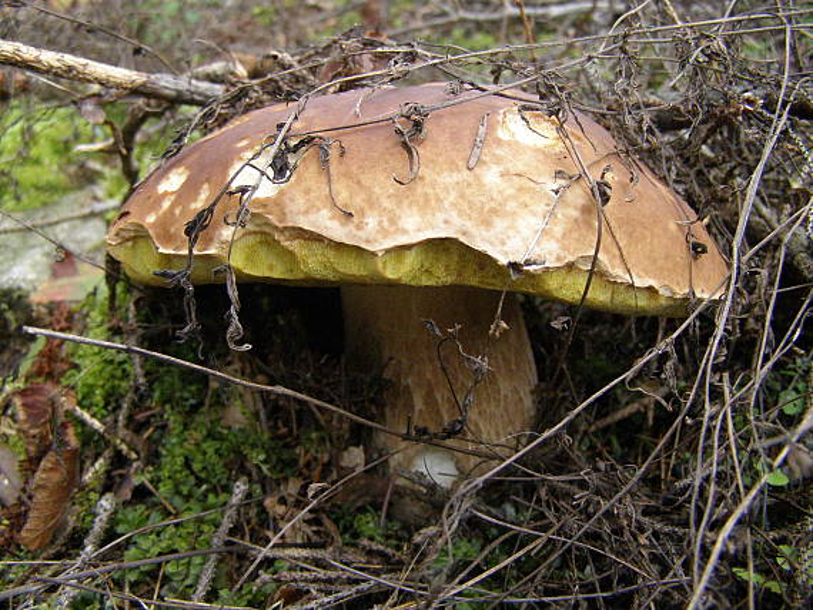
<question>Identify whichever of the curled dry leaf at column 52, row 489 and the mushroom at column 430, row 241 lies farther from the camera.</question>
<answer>curled dry leaf</answer>
